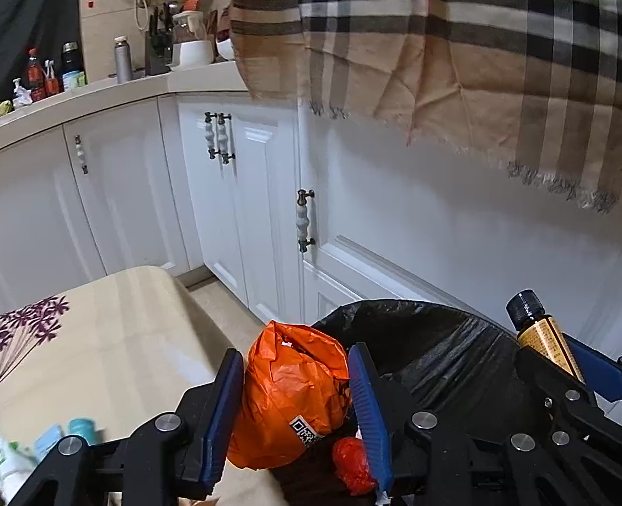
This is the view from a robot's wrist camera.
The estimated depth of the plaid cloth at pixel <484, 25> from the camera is 0.210 metres.
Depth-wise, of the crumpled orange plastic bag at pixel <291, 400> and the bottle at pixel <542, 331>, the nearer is the crumpled orange plastic bag.
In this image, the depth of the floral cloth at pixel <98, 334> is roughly 0.210 metres.
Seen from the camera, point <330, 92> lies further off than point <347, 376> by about 0.260 metres.
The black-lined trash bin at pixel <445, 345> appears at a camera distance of 0.332 metres.
